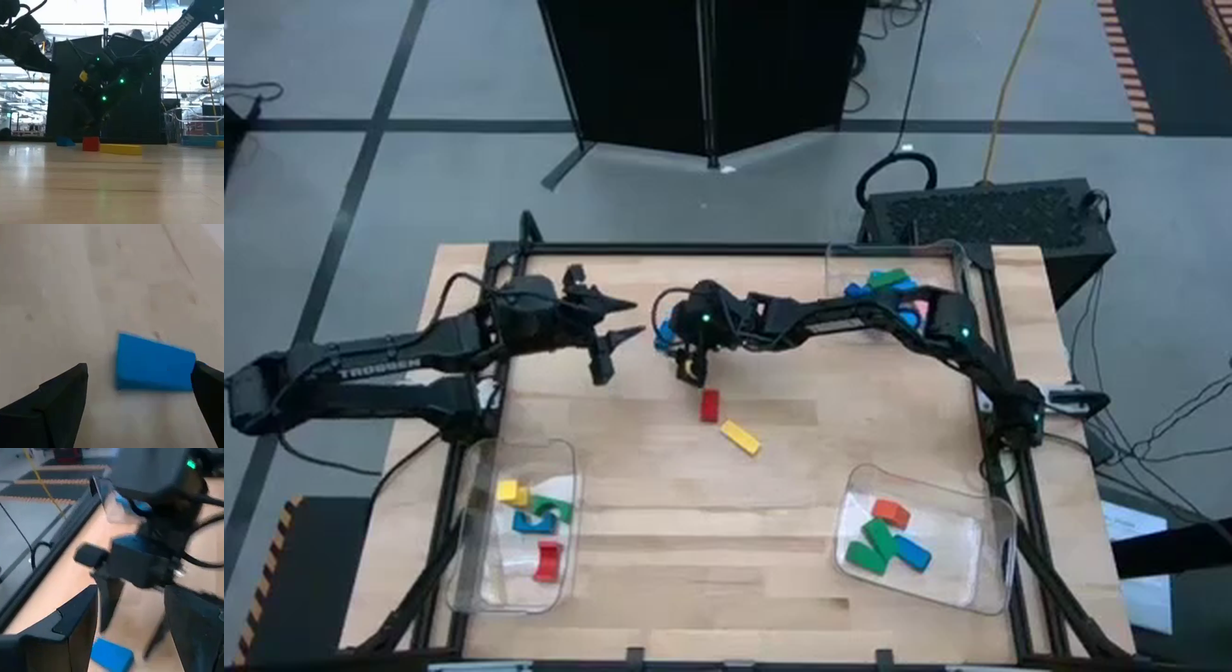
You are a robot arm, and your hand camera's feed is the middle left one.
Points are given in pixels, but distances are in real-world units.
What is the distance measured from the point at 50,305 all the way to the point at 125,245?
0.10m

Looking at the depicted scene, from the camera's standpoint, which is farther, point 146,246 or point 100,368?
point 146,246

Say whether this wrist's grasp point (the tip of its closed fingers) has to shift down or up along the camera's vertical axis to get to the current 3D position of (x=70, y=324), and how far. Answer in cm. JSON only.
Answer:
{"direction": "up", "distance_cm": 2.8}

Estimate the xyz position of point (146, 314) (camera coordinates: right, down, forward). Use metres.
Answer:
(0.028, -0.018, 0.166)

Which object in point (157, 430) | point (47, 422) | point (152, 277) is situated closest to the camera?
point (47, 422)

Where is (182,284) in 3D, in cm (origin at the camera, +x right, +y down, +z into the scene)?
(6.5, -4.8, 18.5)

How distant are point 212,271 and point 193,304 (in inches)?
2.06

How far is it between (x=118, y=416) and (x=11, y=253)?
180mm

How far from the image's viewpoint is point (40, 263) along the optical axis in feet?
0.63

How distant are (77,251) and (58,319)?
8.3 cm

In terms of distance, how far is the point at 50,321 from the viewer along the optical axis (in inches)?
6.31

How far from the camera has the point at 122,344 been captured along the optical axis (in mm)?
123

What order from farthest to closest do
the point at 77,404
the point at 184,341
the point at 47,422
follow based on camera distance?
the point at 184,341 > the point at 77,404 > the point at 47,422

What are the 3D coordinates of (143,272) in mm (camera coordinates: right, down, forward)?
(30, -61, 191)

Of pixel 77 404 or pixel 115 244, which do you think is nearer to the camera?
pixel 77 404

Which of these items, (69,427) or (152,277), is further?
(152,277)

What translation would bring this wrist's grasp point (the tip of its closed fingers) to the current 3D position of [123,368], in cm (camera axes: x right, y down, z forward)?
(-0.9, 0.0, 0.8)

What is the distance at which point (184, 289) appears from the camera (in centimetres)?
18.1

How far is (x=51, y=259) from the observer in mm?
196

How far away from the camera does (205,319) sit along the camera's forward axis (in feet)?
0.54

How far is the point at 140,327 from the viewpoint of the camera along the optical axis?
0.524ft

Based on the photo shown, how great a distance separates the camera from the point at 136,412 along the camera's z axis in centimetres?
12.7

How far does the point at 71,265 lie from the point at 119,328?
0.08m

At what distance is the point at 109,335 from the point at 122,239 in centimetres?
12.0

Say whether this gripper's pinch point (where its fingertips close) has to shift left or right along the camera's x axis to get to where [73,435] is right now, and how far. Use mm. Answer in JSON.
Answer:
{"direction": "left", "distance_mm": 33}

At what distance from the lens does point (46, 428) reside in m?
0.06

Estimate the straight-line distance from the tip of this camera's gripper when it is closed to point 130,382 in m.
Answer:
0.01
